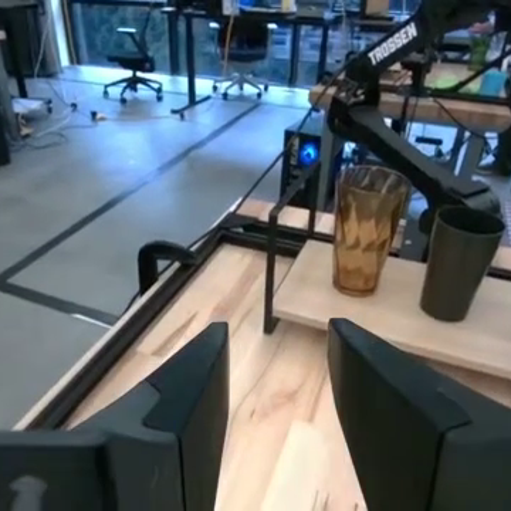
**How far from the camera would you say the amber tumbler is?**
Roughly 595 millimeters from the viewpoint.

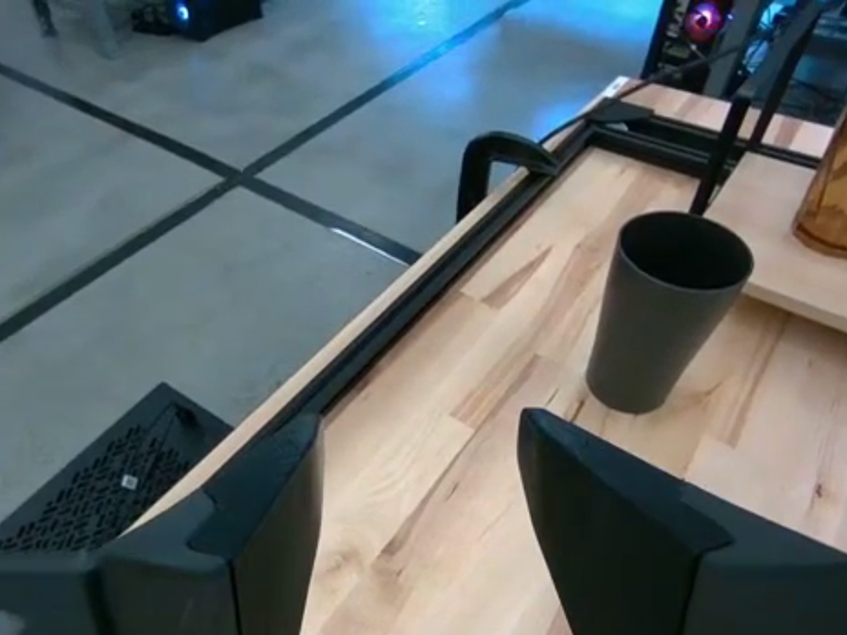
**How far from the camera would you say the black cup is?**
Roughly 402 millimeters from the viewpoint.

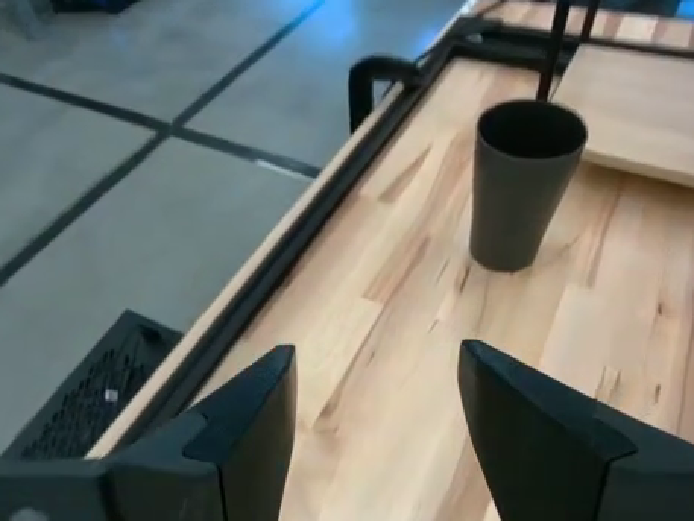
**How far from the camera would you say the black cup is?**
Roughly 393 millimeters from the viewpoint.

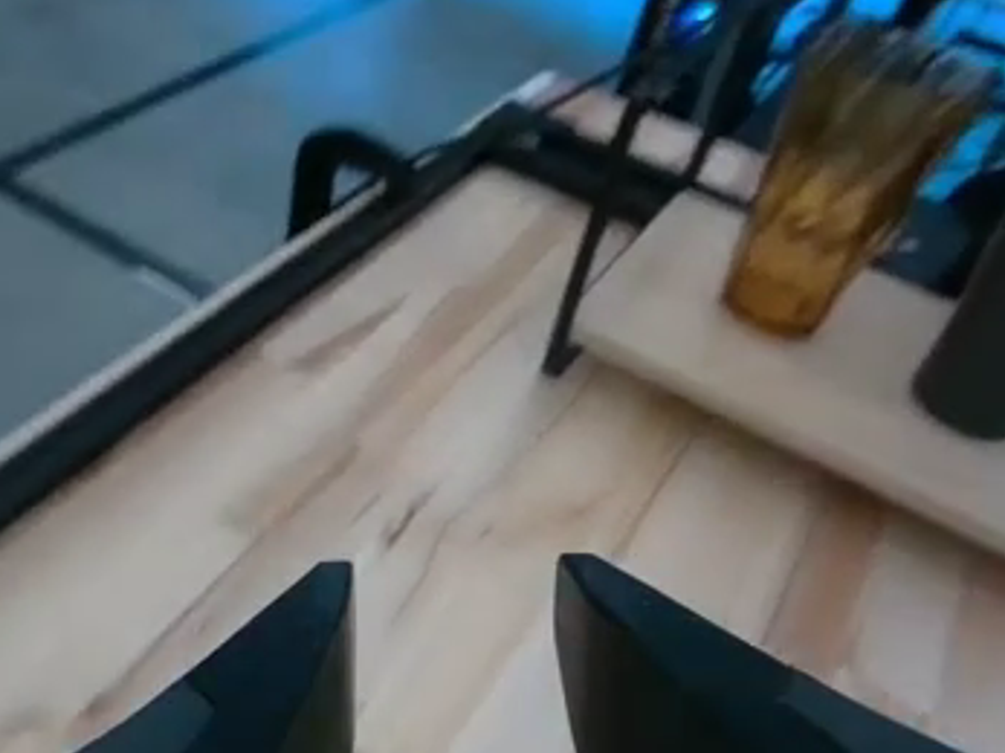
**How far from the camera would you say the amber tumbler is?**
Roughly 460 millimeters from the viewpoint.

